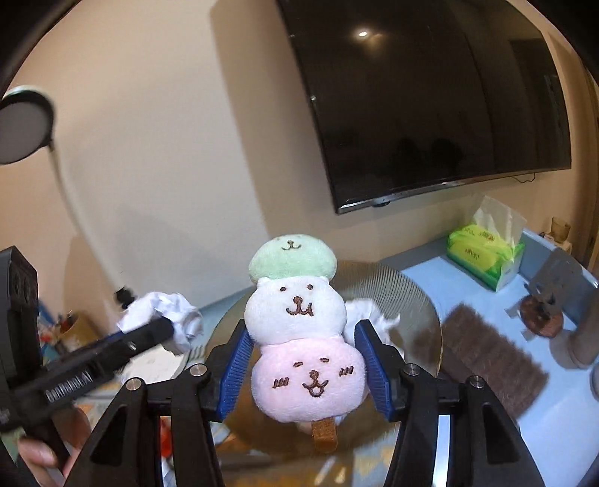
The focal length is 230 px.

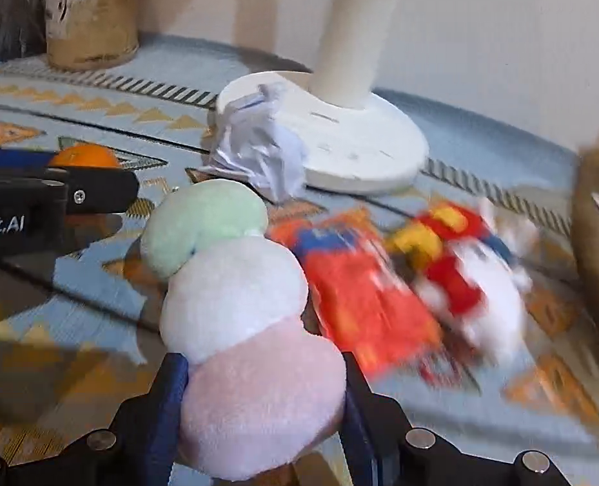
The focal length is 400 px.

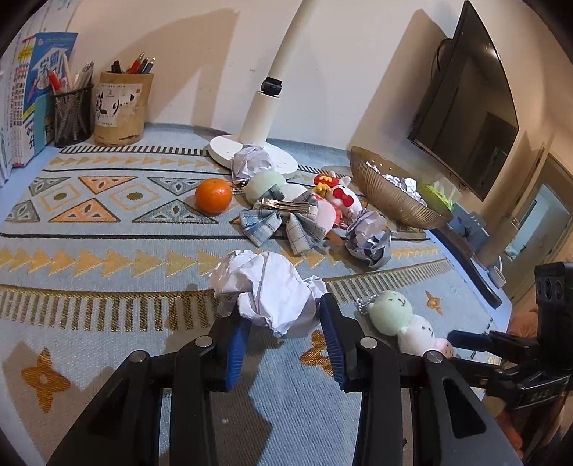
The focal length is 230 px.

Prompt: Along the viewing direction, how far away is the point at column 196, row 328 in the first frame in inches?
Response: 6

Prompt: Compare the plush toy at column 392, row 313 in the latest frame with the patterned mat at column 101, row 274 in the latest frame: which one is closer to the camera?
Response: patterned mat

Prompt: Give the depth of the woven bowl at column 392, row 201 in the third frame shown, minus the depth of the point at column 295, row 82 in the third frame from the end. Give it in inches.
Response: 4

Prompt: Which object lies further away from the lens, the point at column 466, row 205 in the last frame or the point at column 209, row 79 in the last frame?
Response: point at column 466, row 205 in the last frame

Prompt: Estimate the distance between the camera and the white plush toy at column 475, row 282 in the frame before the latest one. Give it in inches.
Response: 6

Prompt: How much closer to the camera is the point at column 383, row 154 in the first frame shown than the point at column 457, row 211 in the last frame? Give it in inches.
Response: 15

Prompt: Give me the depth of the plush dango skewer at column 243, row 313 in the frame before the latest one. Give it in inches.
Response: 4

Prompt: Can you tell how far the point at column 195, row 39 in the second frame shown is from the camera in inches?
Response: 14

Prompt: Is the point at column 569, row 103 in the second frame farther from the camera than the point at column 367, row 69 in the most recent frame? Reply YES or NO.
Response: NO

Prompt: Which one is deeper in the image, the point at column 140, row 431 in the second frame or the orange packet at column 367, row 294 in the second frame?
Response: orange packet at column 367, row 294 in the second frame

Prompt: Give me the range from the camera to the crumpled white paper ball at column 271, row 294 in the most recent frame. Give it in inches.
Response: 4

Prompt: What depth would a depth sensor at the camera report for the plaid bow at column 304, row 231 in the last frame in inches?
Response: 9

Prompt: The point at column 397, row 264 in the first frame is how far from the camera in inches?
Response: 17

